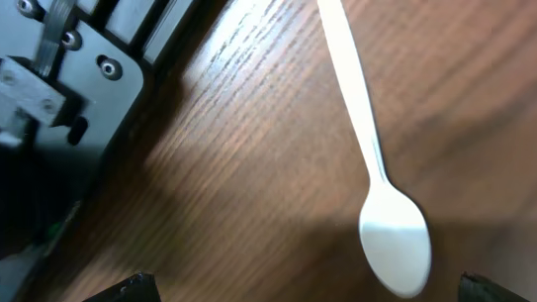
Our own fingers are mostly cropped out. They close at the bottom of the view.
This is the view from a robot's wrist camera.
- the loose white plastic spoon at <395, 243> left/right from fingers: 6 cm to the right
- gripper advance to level with the loose white plastic spoon at <395, 243>: 9 cm
